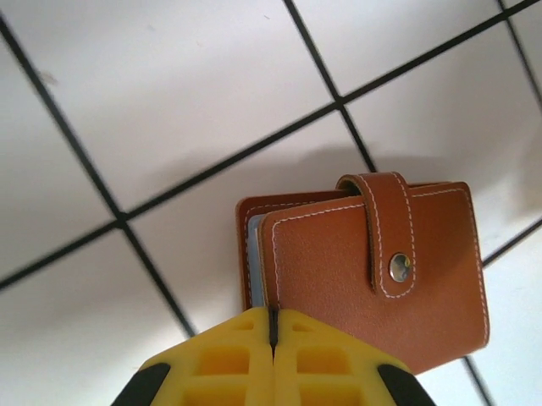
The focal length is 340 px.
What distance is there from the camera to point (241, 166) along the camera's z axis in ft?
0.44

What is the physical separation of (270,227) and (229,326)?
3.2cm

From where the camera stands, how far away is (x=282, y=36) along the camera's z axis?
13.6 cm

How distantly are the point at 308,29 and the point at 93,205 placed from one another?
110mm

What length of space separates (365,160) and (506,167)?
0.250 ft

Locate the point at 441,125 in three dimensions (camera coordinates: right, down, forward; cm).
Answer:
(8.0, -3.7, 15.4)

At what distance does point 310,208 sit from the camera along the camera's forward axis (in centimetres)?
10.5

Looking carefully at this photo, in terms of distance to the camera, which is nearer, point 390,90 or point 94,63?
point 94,63

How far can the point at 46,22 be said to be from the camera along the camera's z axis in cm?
11.7

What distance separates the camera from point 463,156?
0.16m

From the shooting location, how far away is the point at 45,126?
4.61 inches

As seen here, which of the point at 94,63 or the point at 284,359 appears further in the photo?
the point at 94,63

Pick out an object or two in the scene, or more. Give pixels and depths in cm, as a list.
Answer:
- card holder (373,271): 11.1 cm
- white tiled table (169,93): 12.7 cm
- strap (385,224): 11.1 cm

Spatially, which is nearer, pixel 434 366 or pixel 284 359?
pixel 284 359

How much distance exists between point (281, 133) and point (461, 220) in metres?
0.08

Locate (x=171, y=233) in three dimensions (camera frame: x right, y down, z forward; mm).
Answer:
(-37, 11, 128)

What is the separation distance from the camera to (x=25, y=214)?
0.12 meters

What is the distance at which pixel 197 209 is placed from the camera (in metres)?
0.13
